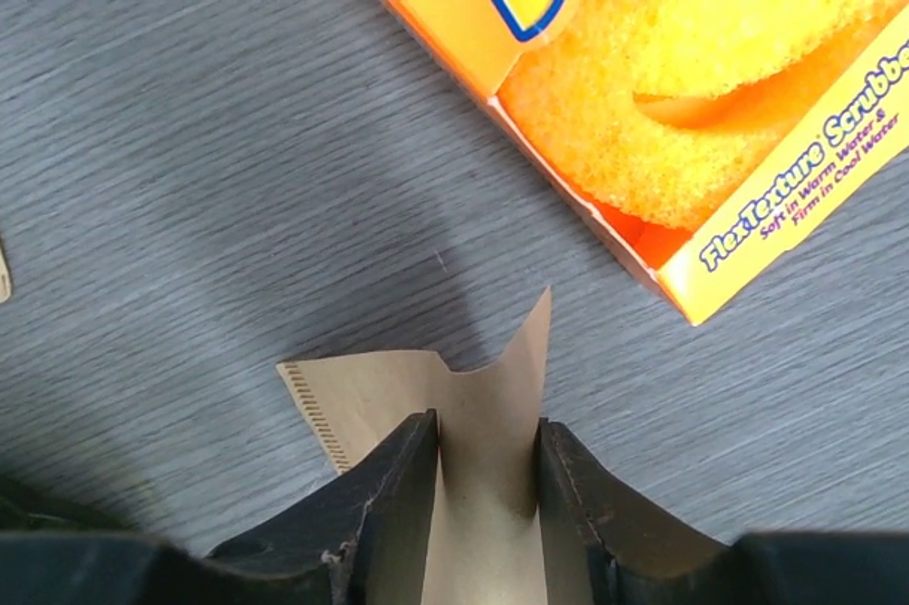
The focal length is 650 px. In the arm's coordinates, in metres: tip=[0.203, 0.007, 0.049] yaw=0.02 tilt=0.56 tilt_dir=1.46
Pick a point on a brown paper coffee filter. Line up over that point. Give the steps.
Brown paper coffee filter: pixel (493, 380)
Spot straight below the gripper: (481, 429)
Error right in the picture ≈ 0.002 m
Error up in the picture ≈ 0.012 m
Picture right, in the arm's axes = (cos(yaw), sin(yaw)) = (cos(0.02), sin(0.02)) = (1.000, 0.020)
Picture up, in the arm's axes = (-sin(yaw), cos(yaw)) = (-0.020, 1.000)
Move = error right * picture right + error up * picture up = 0.002 * (1.000, 0.020) + 0.012 * (-0.020, 1.000) = (0.002, 0.012) m
Target = tip + move = (0.203, 0.007) + (0.002, 0.012) = (0.205, 0.019) m
Length of the move = sqrt(0.002^2 + 0.012^2) = 0.012 m
Already lined up (within 0.02 m)? 0.012 < 0.02, so yes
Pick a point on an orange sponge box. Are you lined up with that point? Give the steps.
Orange sponge box: pixel (710, 103)
Spot straight below the gripper: (481, 429)
Error right in the picture ≈ 0.046 m
Error up in the picture ≈ 0.071 m
Picture right, in the arm's axes = (cos(yaw), sin(yaw)) = (cos(0.02), sin(0.02)) = (1.000, 0.020)
Picture up, in the arm's axes = (-sin(yaw), cos(yaw)) = (-0.020, 1.000)
Move = error right * picture right + error up * picture up = 0.046 * (1.000, 0.020) + 0.071 * (-0.020, 1.000) = (0.045, 0.072) m
Target = tip + move = (0.203, 0.007) + (0.045, 0.072) = (0.248, 0.079) m
Length of the move = sqrt(0.045^2 + 0.072^2) = 0.085 m
Lined up (within 0.02 m)? 0.085 >= 0.02, so no
